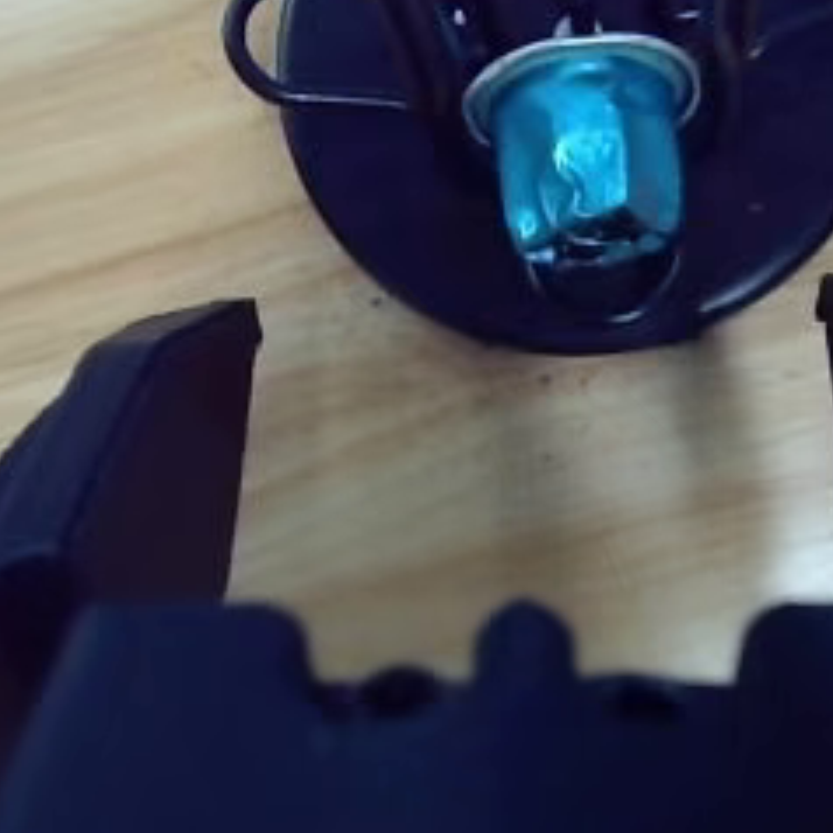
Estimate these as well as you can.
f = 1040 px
In the real world, how wide is the blue capsule?
[A] 2.7 cm
[B] 1.2 cm
A
In the actual world, the black capsule stand located at (x=421, y=225) is how far from the blue capsule located at (x=582, y=173)?
[A] 9.8 cm
[B] 4.5 cm
[C] 21.4 cm
B
What distance is the blue capsule from the camera at?
[A] 7.0 cm
[B] 14.6 cm
B
